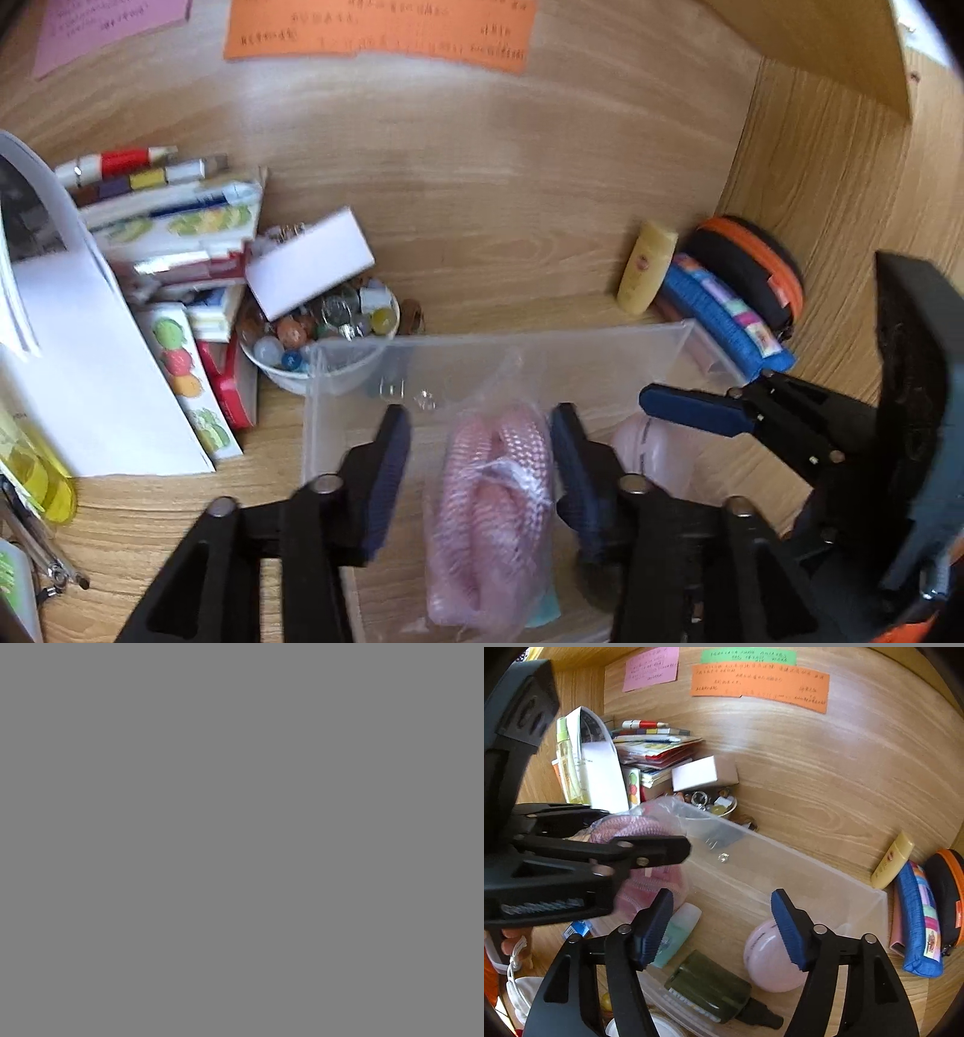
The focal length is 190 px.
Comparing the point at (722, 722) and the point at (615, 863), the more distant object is the point at (722, 722).
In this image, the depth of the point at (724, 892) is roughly 8.3 in.
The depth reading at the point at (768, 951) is 4.2 in.
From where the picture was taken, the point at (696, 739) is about 10.0 in away.
